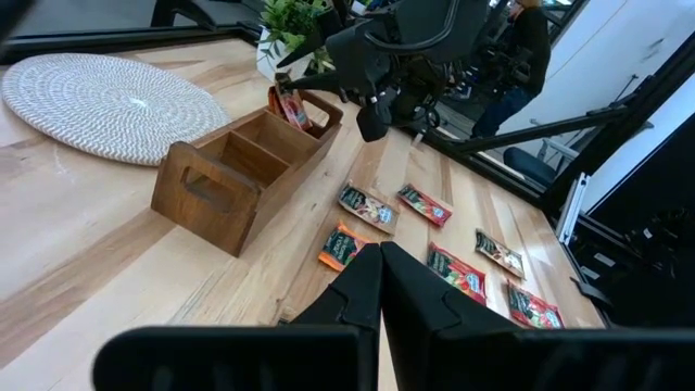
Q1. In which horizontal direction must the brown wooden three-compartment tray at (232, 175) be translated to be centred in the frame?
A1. Right.

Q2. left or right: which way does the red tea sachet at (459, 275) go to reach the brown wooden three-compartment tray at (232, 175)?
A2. Left.

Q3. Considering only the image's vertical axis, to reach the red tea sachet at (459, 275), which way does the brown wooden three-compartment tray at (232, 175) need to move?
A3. Down.

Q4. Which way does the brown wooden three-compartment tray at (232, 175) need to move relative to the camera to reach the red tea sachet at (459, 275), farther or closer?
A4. Farther.

